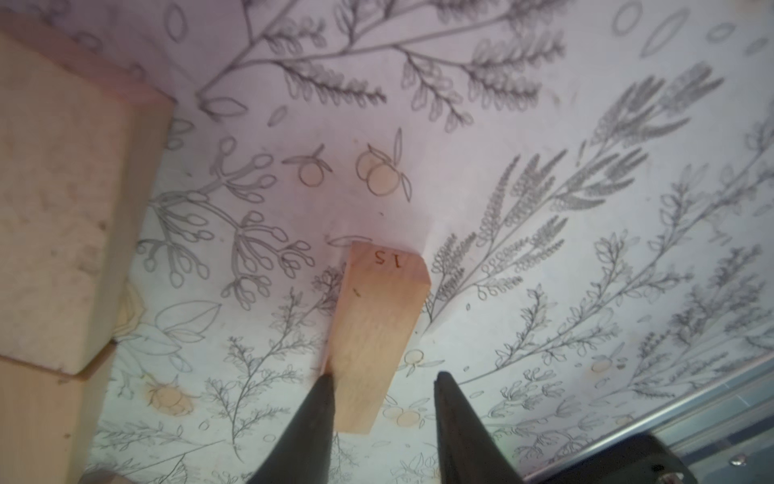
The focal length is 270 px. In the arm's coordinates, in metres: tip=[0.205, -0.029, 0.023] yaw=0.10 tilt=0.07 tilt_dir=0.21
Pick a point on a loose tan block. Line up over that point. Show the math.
Loose tan block: pixel (379, 335)
Spot straight below the gripper: (383, 385)
Gap right in the picture ~ -0.002 m
Gap up in the picture ~ 0.023 m
Picture right, in the arm's axes = (cos(yaw), sin(yaw)) = (cos(0.10), sin(0.10)) = (0.995, 0.100)
Picture up, in the arm's axes = (-sin(yaw), cos(yaw)) = (-0.100, 0.995)
Move = gap right * picture right + gap up * picture up = -0.002 * (0.995, 0.100) + 0.023 * (-0.100, 0.995) = (-0.004, 0.023) m
New position = tip + move = (0.205, -0.029) + (-0.004, 0.023) = (0.201, -0.006) m
Length of the move = sqrt((-0.004)**2 + 0.023**2) = 0.023 m
Lined up to begin with (within 0.02 m)? 0.023 >= 0.02, so no
